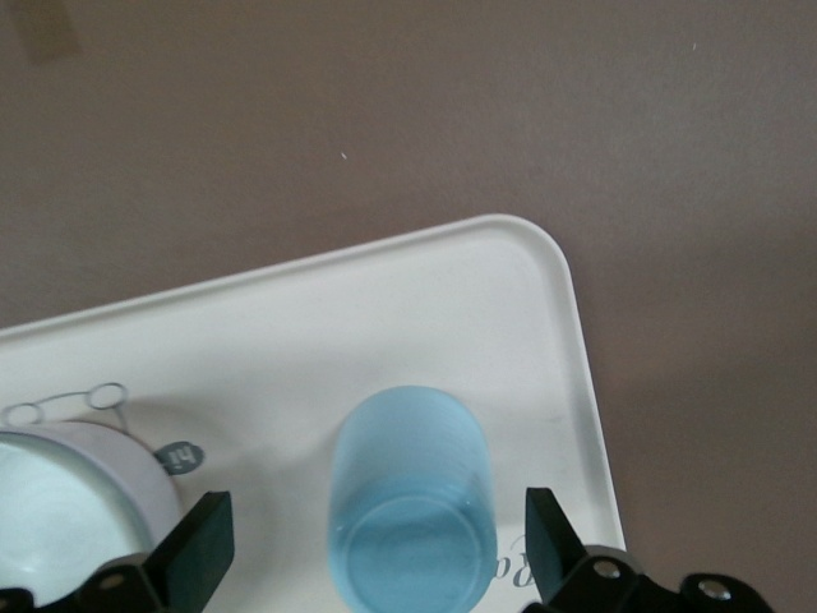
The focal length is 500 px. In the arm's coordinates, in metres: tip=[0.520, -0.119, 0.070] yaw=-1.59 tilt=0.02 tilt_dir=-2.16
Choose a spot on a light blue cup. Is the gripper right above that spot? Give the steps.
Light blue cup: at (412, 529)
Where the gripper would land: (381, 499)
Offset right in the image ≈ 0.010 m
Offset up in the image ≈ -0.002 m
Image right, in the arm's axes = (cos(yaw), sin(yaw)) = (cos(-1.59), sin(-1.59)) = (-0.019, -1.000)
Image up, in the arm's axes = (-sin(yaw), cos(yaw)) = (1.000, -0.019)
Move = offset right × image right + offset up × image up = 0.010 × (-0.019, -1.000) + (-0.002) × (1.000, -0.019) = (-0.002, -0.010) m
Target = tip + move = (0.520, -0.119) + (-0.002, -0.010) = (0.518, -0.129) m
Distance to move = √((-0.002)² + (-0.010)²) = 0.010 m
Lined up (within 0.02 m)? 0.010 < 0.02, so yes
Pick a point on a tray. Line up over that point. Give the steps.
Tray: at (239, 370)
Where the gripper would land: (381, 499)
Offset right in the image ≈ -0.071 m
Offset up in the image ≈ 0.029 m
Image right, in the arm's axes = (cos(yaw), sin(yaw)) = (cos(-1.59), sin(-1.59)) = (-0.019, -1.000)
Image up, in the arm's axes = (-sin(yaw), cos(yaw)) = (1.000, -0.019)
Move = offset right × image right + offset up × image up = -0.071 × (-0.019, -1.000) + 0.029 × (1.000, -0.019) = (0.030, 0.070) m
Target = tip + move = (0.520, -0.119) + (0.030, 0.070) = (0.550, -0.049) m
Distance to move = √(0.030² + 0.070²) = 0.076 m
Lined up before moving (within 0.02 m)? 0.076 ≥ 0.02, so no
